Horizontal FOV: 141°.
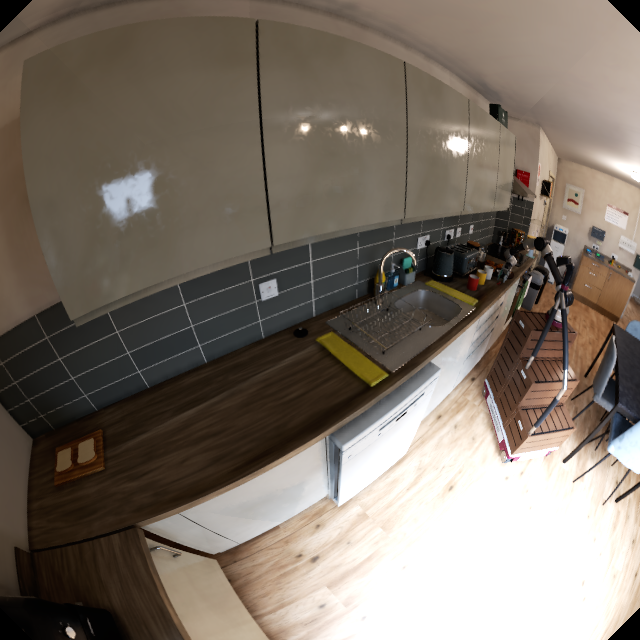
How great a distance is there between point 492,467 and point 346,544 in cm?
114.1

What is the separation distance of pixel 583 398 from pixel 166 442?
3428 millimetres

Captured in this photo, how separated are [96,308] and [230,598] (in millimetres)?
1340

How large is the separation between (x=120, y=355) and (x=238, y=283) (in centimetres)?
59.8

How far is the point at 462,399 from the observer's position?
75.41 inches

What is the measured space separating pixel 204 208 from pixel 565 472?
270.8cm

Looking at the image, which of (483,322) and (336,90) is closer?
(336,90)

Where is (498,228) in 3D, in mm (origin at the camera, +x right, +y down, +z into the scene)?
(2168, -1111, 2494)

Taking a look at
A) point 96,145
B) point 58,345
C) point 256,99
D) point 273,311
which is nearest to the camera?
point 96,145

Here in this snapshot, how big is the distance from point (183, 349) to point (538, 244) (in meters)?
2.277

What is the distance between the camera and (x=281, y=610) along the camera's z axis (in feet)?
2.421

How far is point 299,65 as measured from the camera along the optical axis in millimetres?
473

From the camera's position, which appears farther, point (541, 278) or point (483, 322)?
point (541, 278)

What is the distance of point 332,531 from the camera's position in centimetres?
116.9

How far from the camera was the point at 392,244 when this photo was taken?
4.976 ft

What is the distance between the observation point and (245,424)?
0.842 m

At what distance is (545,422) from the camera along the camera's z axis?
1.175 meters

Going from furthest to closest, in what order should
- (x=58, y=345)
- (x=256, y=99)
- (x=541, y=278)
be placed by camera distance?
(x=541, y=278), (x=58, y=345), (x=256, y=99)

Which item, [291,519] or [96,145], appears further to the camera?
[291,519]

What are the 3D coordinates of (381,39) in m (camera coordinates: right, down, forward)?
(0.329, -1.499, 0.766)

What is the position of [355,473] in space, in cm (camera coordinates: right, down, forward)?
(17.0, 73.3, 108.2)

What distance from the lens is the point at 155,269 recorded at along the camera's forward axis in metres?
0.547

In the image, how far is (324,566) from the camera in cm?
98.1
